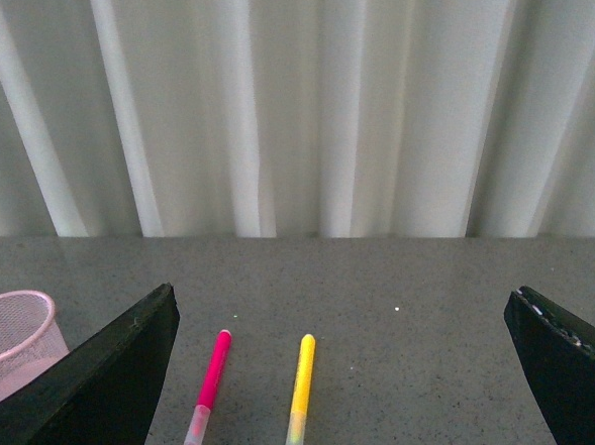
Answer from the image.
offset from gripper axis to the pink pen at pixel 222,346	left 9.6 centimeters; down 28.1 centimeters
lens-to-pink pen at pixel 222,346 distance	43.8 centimeters
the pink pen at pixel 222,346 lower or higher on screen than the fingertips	lower
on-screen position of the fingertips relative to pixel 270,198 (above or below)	below
